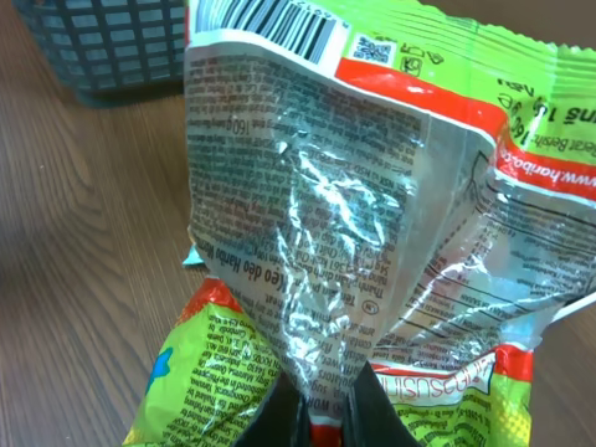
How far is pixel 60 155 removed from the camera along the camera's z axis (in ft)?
1.795

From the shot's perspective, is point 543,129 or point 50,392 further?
point 50,392

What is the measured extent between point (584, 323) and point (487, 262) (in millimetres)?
521

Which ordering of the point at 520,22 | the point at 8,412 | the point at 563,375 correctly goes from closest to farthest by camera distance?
the point at 8,412 < the point at 563,375 < the point at 520,22

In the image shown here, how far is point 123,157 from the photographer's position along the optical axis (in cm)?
55.8

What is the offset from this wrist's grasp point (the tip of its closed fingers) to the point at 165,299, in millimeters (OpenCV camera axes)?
(-150, 49, 356)

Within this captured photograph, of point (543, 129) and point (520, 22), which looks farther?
point (520, 22)

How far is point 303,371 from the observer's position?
0.077 m

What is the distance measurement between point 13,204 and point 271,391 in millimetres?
544

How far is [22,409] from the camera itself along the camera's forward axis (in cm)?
38.0

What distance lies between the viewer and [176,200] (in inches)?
20.72

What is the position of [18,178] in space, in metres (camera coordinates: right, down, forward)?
(-0.346, -0.056, 0.520)

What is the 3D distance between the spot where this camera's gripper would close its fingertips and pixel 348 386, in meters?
0.023

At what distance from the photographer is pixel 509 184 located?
9.9cm

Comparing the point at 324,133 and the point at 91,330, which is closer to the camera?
the point at 324,133

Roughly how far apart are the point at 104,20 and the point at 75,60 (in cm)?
6.7

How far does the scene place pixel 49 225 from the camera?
48.7cm

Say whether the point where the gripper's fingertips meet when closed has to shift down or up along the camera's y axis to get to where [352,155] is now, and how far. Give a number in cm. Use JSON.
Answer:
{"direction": "up", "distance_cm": 5.0}

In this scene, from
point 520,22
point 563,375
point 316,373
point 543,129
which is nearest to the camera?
point 316,373

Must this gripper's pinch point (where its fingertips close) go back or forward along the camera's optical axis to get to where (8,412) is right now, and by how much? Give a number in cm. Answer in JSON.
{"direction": "forward", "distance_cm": 28.3}

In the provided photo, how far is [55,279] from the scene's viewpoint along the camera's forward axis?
452 millimetres

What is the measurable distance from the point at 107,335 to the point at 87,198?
184 millimetres

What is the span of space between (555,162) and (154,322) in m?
0.421

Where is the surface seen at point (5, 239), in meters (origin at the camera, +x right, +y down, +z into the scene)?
(-0.327, 0.017, 0.472)

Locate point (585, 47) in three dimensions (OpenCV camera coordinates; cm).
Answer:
(33.3, -20.4, 44.0)

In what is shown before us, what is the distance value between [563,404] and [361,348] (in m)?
0.489

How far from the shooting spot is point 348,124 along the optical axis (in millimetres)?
94
